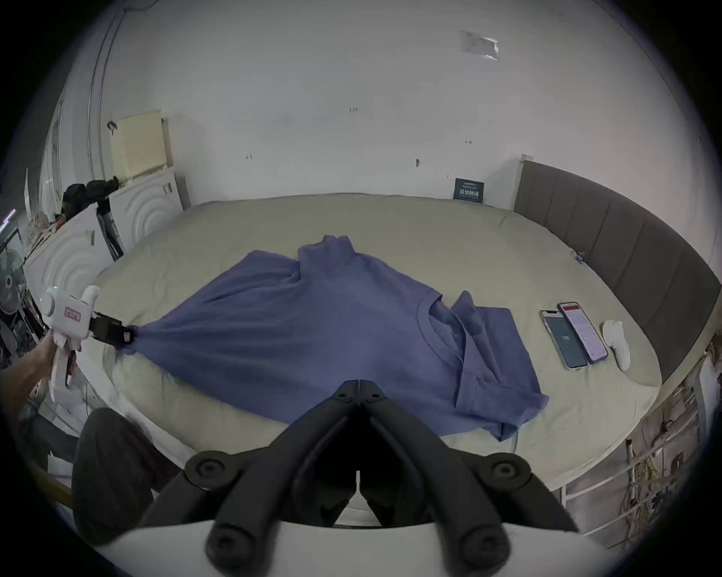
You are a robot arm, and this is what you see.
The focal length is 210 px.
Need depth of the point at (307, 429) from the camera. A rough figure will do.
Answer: Roughly 7 cm.
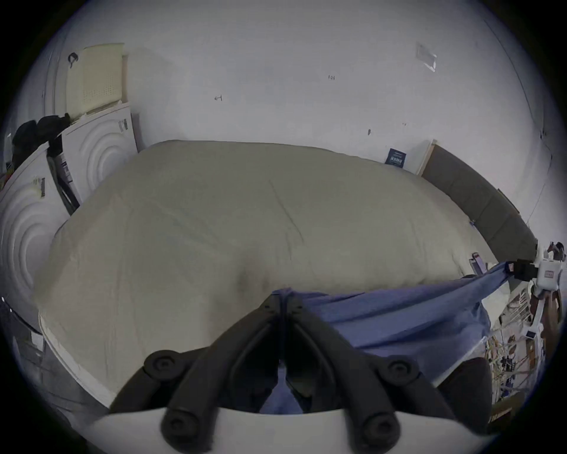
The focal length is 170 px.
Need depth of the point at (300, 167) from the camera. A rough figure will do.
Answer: Roughly 66 cm.
